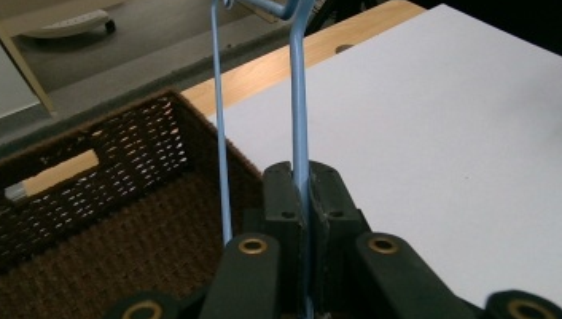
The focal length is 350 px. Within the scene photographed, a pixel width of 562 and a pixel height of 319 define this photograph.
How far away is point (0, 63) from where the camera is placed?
3.663 feet

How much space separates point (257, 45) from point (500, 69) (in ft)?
4.390

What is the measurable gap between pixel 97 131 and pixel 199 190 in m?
0.129

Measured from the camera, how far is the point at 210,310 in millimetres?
52

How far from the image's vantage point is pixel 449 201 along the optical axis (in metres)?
0.407

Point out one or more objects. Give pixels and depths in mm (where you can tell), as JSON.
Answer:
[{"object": "blue hanger", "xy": [296, 91]}, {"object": "basket", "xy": [45, 219], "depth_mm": 326}]

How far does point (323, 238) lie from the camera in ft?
0.254

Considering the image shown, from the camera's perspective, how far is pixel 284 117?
1.603 ft

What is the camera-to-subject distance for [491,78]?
1.838ft

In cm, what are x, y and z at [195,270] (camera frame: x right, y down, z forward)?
(-8.5, 10.9, 33.3)

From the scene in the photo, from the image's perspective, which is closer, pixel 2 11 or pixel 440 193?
pixel 440 193

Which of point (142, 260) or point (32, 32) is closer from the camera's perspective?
point (142, 260)

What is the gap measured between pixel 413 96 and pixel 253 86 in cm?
24.3

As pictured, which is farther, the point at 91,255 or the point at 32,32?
the point at 32,32

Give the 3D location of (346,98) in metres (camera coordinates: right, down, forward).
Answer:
(0.096, -0.090, 0.520)

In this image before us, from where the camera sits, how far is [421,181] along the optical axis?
42.5cm

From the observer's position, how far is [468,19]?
67.7 centimetres

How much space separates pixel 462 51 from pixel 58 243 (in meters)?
0.657
